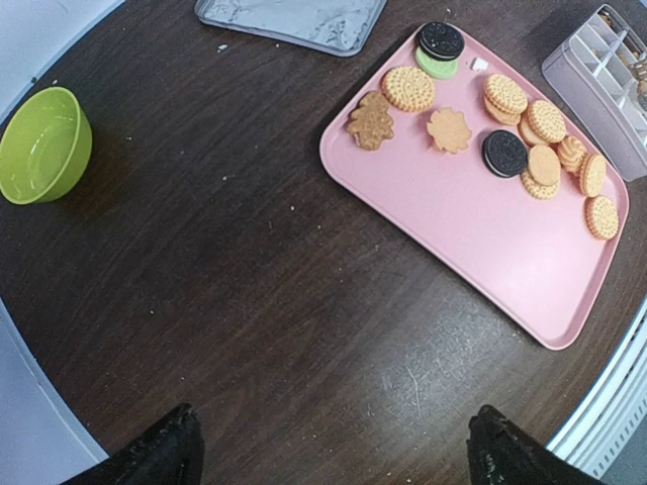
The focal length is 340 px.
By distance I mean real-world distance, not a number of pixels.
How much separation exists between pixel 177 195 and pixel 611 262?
1.471ft

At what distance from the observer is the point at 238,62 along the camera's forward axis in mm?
283

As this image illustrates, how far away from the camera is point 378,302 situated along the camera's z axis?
10.73 inches

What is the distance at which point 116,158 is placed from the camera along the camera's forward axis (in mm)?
269

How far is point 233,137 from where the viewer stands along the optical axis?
0.277 metres

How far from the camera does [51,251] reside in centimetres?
25.7

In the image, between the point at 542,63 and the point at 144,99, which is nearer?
the point at 144,99

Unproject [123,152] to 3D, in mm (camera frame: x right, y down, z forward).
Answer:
(-196, -95, 270)

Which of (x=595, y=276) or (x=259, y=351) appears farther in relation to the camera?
(x=595, y=276)

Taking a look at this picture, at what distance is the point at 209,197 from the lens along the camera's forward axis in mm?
271

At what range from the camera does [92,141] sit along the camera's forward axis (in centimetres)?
26.8

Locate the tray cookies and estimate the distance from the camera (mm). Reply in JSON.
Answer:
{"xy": [536, 152], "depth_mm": 274}

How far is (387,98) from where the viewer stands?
281 mm

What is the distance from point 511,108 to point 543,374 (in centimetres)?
25.9

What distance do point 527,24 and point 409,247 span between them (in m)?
0.334

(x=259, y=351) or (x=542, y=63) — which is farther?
(x=542, y=63)

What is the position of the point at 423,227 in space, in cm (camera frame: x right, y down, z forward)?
(7.6, -2.1, 27.6)

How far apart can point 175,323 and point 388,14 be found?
36.9cm
